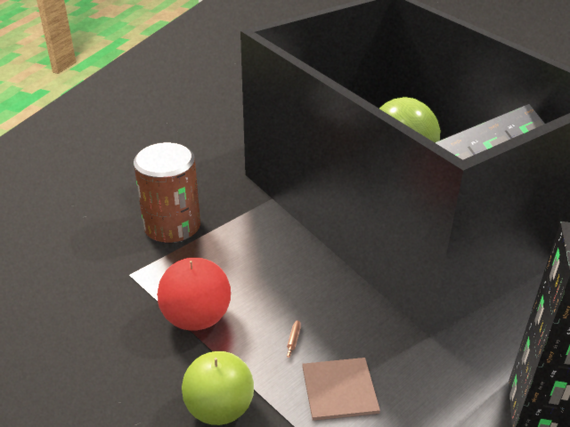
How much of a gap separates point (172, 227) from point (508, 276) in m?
0.41

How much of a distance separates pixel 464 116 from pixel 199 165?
0.39 metres

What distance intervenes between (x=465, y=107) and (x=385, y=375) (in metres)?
0.41

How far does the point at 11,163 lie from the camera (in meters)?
1.01

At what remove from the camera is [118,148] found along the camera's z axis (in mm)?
1050

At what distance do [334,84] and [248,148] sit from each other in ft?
0.78

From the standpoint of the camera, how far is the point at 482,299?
0.77 m

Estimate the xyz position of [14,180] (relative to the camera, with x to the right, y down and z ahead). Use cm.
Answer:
(-39.0, -4.8, 97.9)

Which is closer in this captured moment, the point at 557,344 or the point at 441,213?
the point at 557,344

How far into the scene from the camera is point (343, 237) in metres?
0.82

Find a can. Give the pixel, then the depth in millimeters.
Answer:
[167, 192], 817 millimeters

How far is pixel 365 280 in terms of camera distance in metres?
0.81

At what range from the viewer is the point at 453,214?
0.64 m

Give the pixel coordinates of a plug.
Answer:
[293,337]

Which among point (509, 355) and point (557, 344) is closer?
point (557, 344)

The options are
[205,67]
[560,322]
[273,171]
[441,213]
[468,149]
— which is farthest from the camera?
[205,67]

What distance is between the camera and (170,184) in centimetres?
81.1

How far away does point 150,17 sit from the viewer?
11.198 feet

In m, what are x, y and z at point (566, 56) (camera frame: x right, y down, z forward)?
(0.551, -0.307, 1.327)
